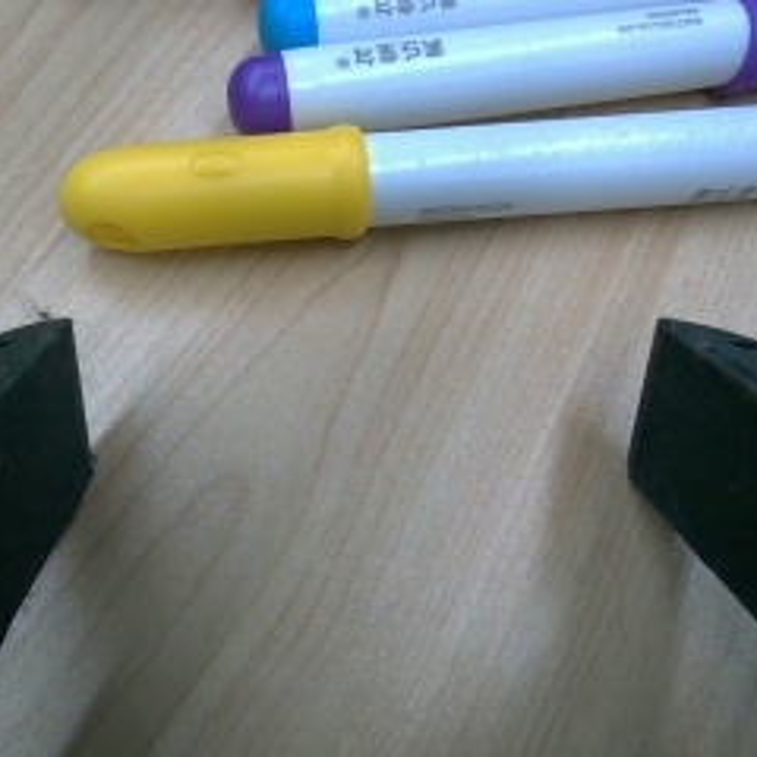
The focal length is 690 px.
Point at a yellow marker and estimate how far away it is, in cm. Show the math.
Location: (465, 175)
Edge pixels: (479, 127), (486, 218)
Span in the image = sqrt((486 - 479)^2 + (218 - 127)^2) = 91 px
Real span ≈ 1.4 cm
Distance = focal length * real span / span in the image = 690 * 1.4 / 91 = 10.6 cm
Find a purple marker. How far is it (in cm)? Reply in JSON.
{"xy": [594, 64], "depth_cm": 11.5}
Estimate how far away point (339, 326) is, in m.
0.108
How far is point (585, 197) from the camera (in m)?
0.108
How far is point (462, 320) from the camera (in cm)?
10.9
